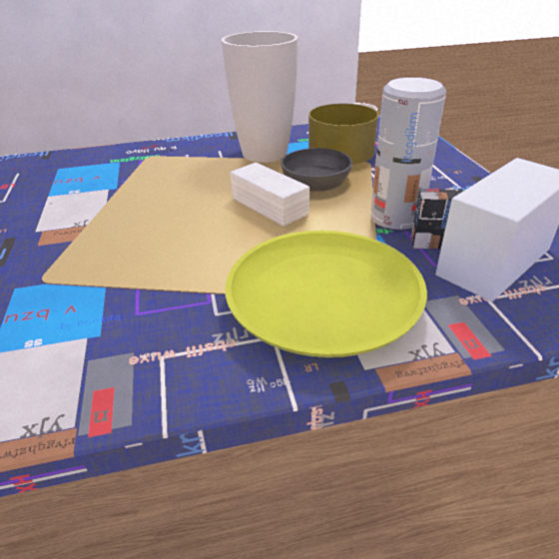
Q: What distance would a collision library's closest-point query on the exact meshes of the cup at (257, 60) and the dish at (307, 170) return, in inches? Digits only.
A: 1.1
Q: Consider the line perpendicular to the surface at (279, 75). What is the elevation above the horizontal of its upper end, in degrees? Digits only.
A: 3
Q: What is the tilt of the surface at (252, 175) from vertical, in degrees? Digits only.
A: 89
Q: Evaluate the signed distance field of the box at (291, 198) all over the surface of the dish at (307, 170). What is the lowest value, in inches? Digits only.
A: 1.0
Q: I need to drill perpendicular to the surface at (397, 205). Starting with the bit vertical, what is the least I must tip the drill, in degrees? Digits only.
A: 90
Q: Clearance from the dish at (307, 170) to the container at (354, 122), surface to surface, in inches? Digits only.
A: 0.2
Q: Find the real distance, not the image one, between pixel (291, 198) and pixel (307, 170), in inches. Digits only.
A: 5.1
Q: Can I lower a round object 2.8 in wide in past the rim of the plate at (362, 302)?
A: Yes
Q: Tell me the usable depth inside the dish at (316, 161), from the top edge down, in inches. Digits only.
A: 0.8
